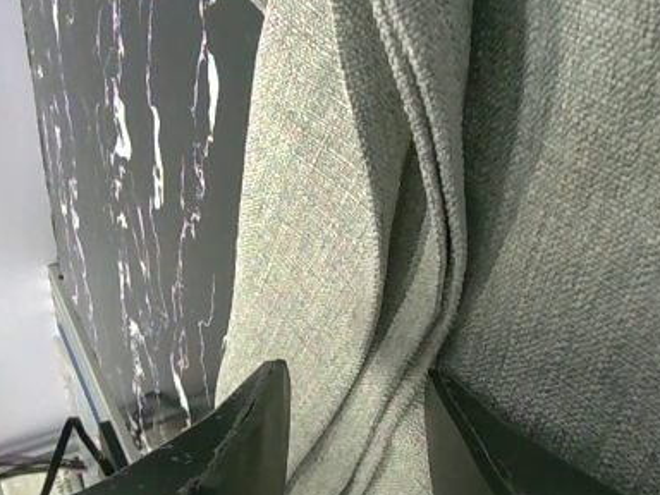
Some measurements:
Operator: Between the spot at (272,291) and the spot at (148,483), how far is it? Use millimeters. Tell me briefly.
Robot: approx 89 mm
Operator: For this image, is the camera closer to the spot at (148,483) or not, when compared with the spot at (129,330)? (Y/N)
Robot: Y
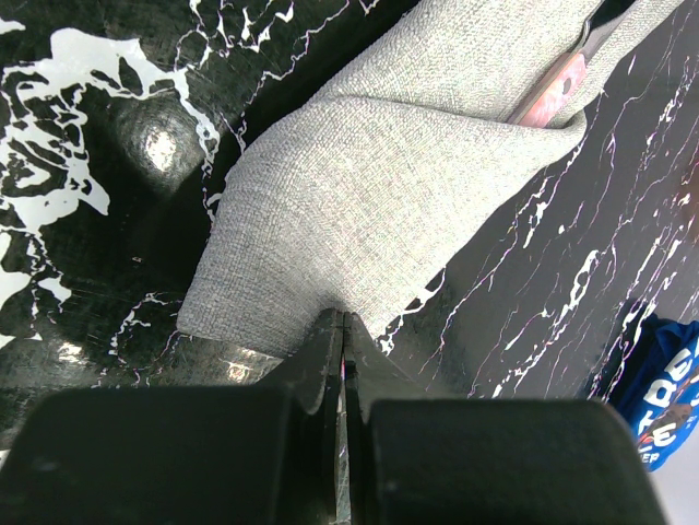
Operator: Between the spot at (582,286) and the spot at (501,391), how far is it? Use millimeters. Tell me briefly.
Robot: approx 94 mm
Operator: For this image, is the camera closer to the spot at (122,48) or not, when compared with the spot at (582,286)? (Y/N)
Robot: Y
